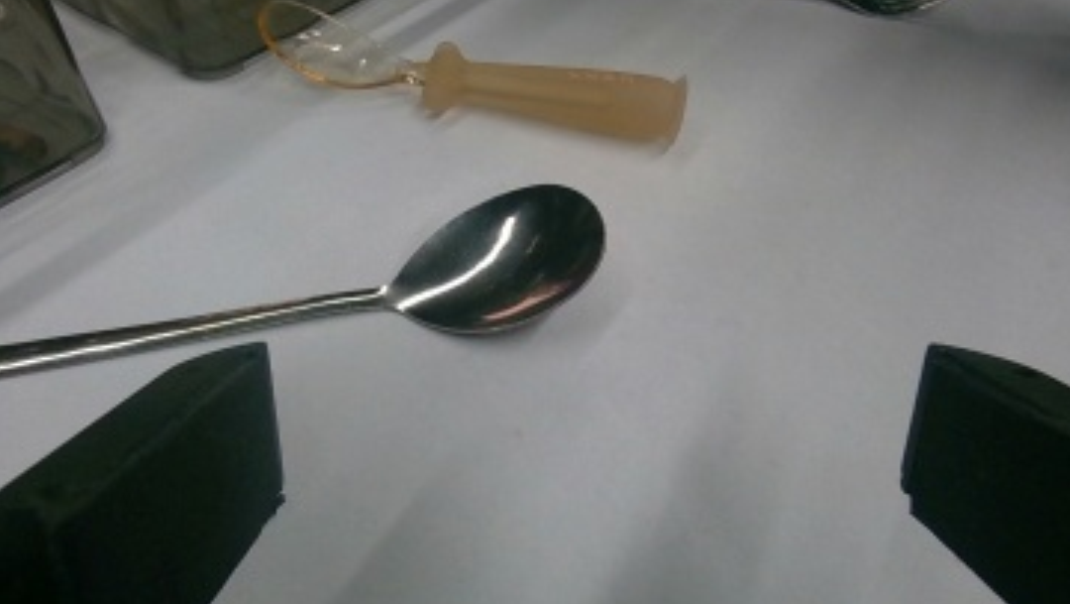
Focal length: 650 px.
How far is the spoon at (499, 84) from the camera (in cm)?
20.0
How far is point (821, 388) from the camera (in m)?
0.157
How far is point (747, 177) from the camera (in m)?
0.203
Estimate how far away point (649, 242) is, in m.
0.179
